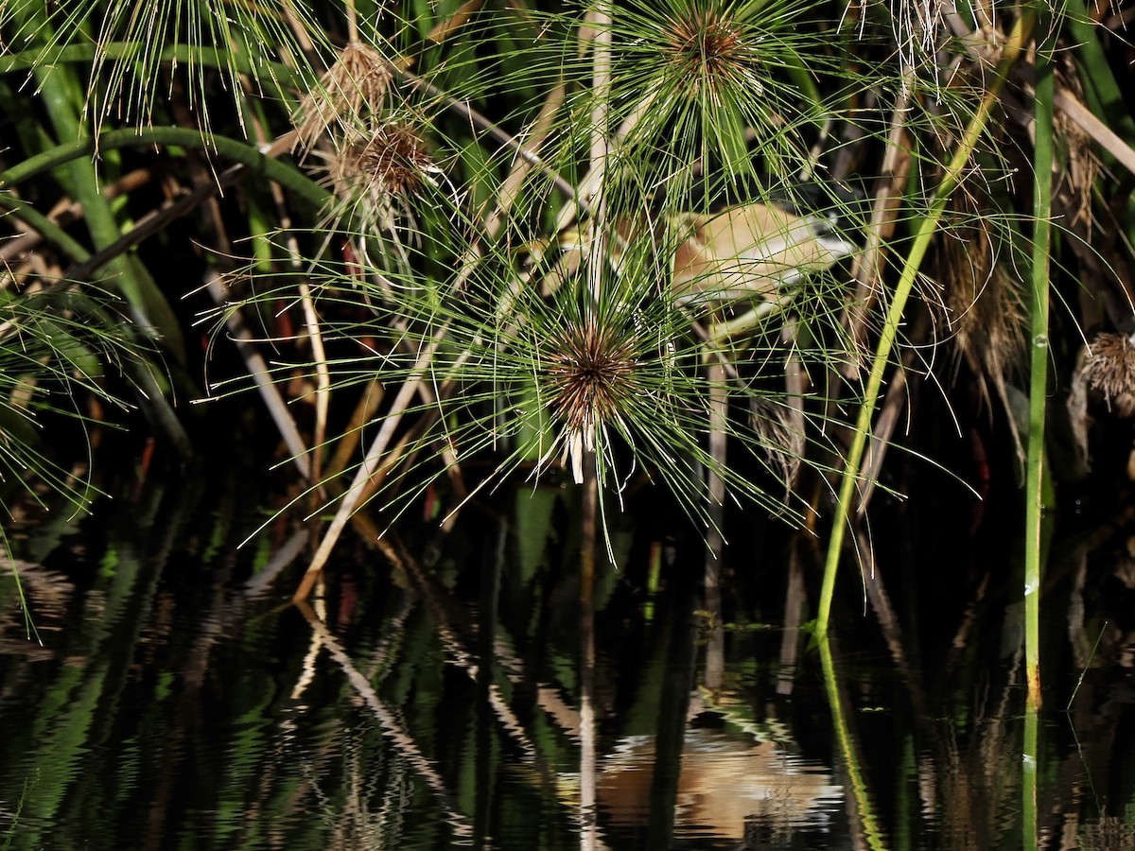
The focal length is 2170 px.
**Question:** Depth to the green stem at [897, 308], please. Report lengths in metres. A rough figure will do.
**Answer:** In camera coordinates, the green stem at [897, 308] has a depth of 1.90 metres.

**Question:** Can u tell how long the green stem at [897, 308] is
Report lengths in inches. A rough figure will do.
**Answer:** In real life, the green stem at [897, 308] is about 23 inches long.

